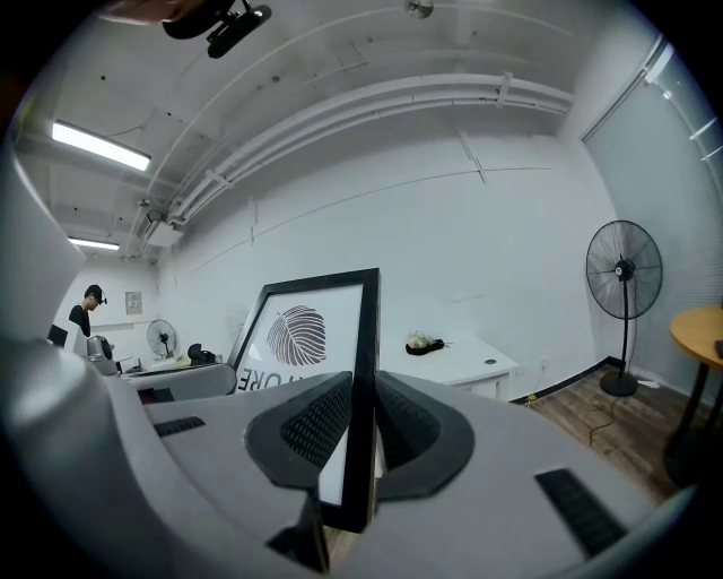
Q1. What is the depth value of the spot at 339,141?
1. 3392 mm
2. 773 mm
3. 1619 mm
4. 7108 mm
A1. 3. 1619 mm

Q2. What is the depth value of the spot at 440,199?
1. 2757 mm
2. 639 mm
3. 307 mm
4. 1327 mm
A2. 4. 1327 mm

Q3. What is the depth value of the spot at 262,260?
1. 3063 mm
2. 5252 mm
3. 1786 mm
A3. 3. 1786 mm

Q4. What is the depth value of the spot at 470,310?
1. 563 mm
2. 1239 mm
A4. 2. 1239 mm

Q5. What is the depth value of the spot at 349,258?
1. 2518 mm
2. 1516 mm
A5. 2. 1516 mm

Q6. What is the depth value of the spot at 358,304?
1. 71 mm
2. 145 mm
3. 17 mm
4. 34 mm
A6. 2. 145 mm

